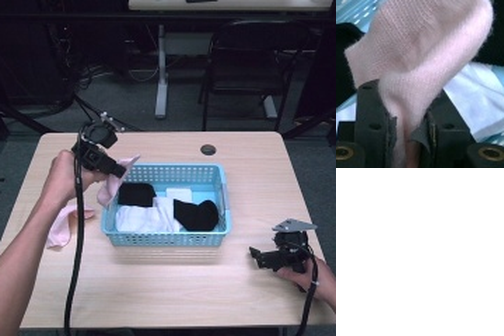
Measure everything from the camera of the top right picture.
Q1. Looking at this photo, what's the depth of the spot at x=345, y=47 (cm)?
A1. It's roughly 29.6 cm from the lens.

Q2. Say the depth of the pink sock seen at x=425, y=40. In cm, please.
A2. About 9.6 cm from the camera.

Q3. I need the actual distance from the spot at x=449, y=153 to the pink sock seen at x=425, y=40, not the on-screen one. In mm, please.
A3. My estimate is 35 mm.

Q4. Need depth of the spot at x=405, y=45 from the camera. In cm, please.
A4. Depth: 10.0 cm.

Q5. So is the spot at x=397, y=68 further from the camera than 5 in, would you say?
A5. no

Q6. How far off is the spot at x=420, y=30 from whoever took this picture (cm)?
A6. About 9.8 cm from the camera.

